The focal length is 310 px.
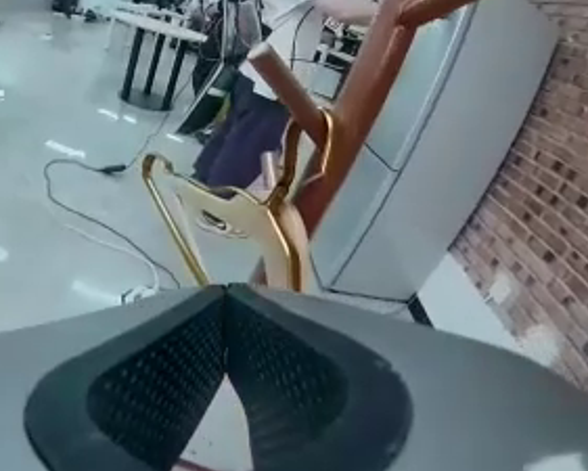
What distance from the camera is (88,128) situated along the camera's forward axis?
1763 mm

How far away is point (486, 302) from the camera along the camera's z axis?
1359mm

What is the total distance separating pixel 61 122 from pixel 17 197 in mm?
901

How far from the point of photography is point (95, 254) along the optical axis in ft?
3.722

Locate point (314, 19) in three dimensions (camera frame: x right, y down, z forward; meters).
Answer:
(0.108, -0.763, 0.975)

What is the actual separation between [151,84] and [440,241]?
9.323 ft

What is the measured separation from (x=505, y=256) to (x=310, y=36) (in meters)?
1.204

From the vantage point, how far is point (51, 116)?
1.653 m

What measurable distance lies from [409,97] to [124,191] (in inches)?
55.85

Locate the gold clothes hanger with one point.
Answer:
[224,216]

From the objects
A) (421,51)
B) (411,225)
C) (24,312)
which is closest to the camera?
(24,312)

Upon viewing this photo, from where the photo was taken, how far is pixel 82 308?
956mm

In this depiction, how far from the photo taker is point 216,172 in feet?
4.447

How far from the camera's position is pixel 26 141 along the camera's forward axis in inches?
53.16

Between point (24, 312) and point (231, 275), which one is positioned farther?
point (231, 275)

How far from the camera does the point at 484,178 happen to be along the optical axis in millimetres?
1346

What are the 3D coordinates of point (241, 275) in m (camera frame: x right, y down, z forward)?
(-0.226, 0.181, 1.436)

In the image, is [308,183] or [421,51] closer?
[308,183]
